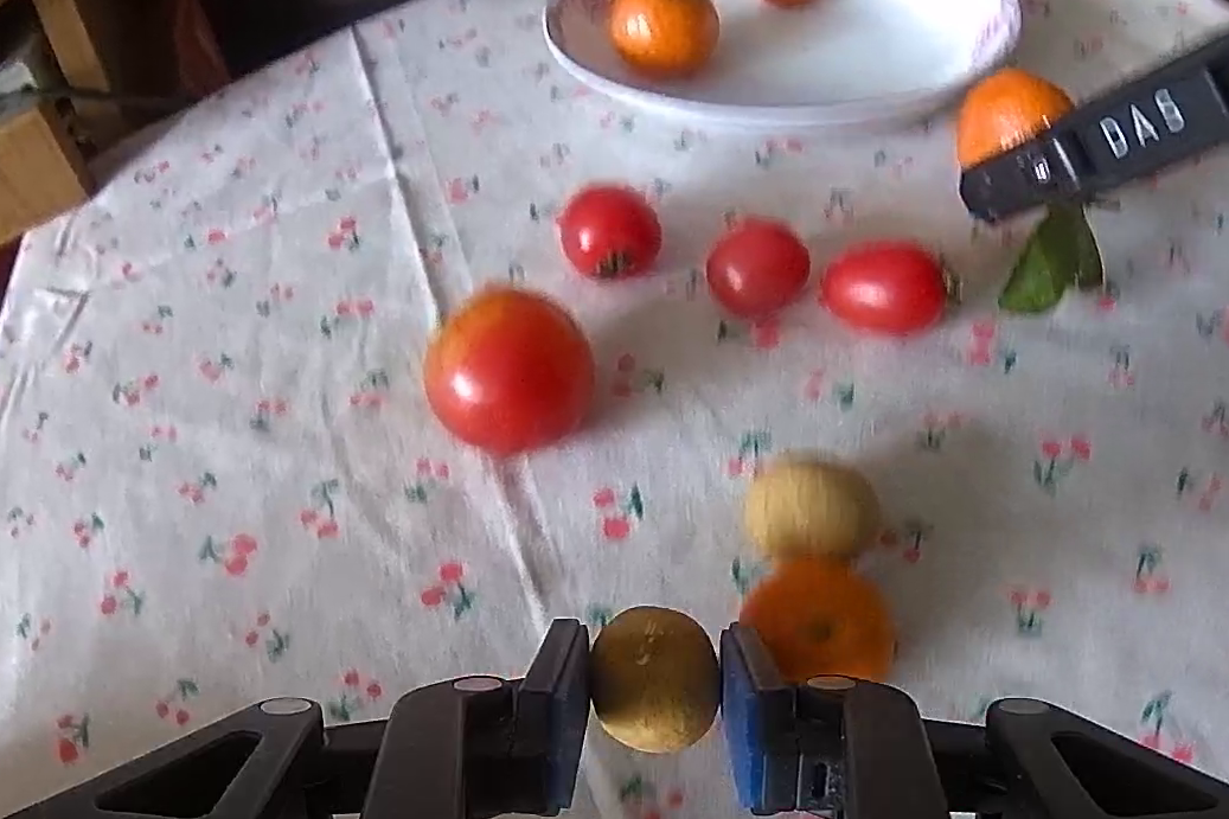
If depth keying removed only the more distant of the brown kiwi and the big tomato at (509, 372), would the big tomato at (509, 372) disappear from the picture? Answer in JSON. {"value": "yes"}
If a photographer sorted just the brown kiwi and the big tomato at (509, 372) into near and far layers, would the brown kiwi go in the foreground or the background? Answer in JSON. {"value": "the foreground"}
Suppose the picture is drawn on a screen starting at its bottom row. Which shows up first, the big tomato at (509, 372) or the brown kiwi? Answer in JSON. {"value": "the brown kiwi"}
As a shutter curtain closes across the frame starting from the left, which is hidden last, the orange at (819, 620) or the big tomato at (509, 372)? Answer in JSON. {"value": "the orange"}
Suppose the big tomato at (509, 372) is moved to where the orange at (819, 620) now sits. Which way does it go in the image, left or right? Answer in JSON. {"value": "right"}
If a horizontal line sweeps up the photo from its bottom edge, which would it touch first, the brown kiwi or the big tomato at (509, 372)? Answer in JSON. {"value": "the brown kiwi"}
